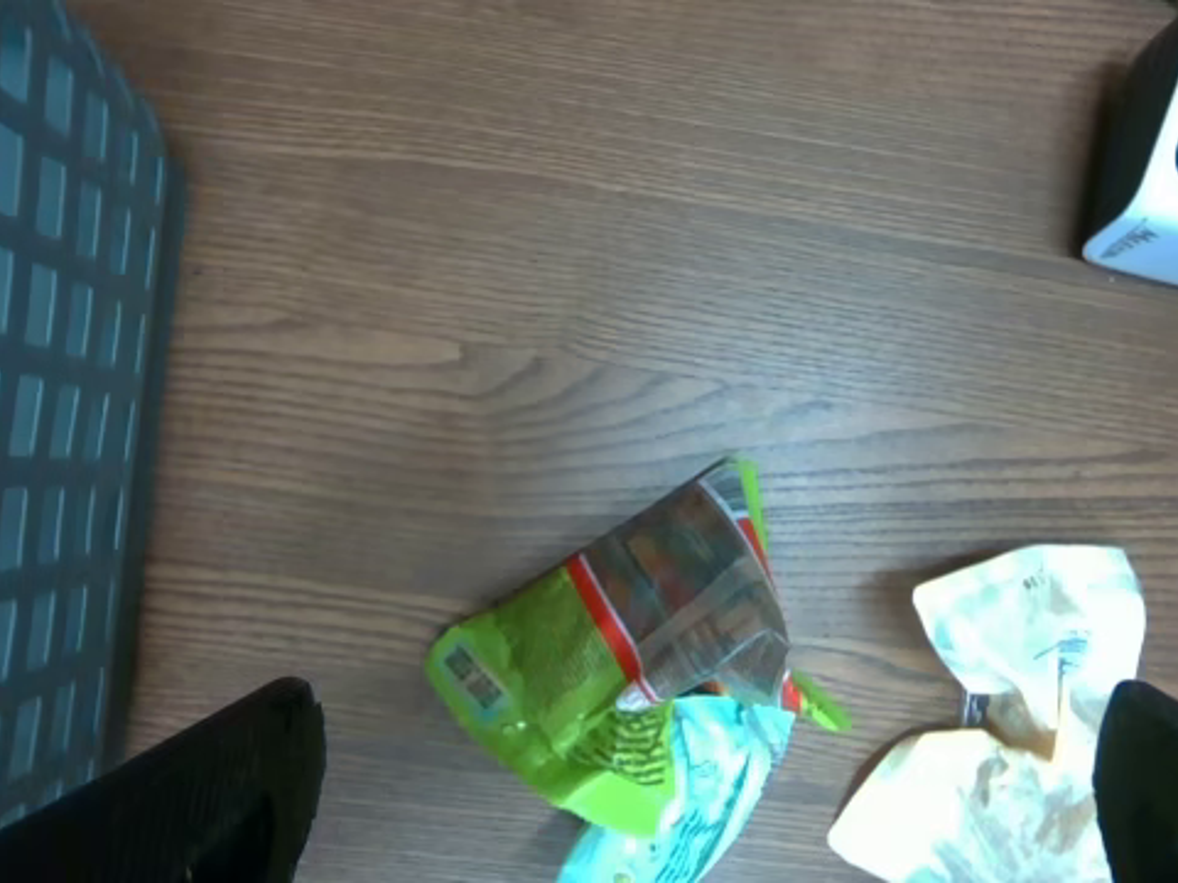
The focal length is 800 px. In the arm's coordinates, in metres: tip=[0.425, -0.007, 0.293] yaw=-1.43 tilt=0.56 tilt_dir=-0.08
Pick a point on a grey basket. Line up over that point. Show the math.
Grey basket: pixel (42, 172)
Going straight down, the gripper lands at: (615, 568)
Error right in the picture ≈ -0.195 m
Error up in the picture ≈ 0.135 m
Picture right, in the arm's axes = (cos(yaw), sin(yaw)) = (cos(-1.43), sin(-1.43)) = (0.140, -0.990)
Picture up, in the arm's axes = (-sin(yaw), cos(yaw)) = (0.990, 0.140)
Move = error right × picture right + error up × picture up = -0.195 × (0.140, -0.990) + 0.135 × (0.990, 0.140) = (0.106, 0.212) m
Goal = tip + move = (0.425, -0.007) + (0.106, 0.212) = (0.531, 0.205) m
Length of the move = √(0.106² + 0.212²) = 0.237 m
Already lined up (within 0.02 m)? 0.237 ≥ 0.02, so no
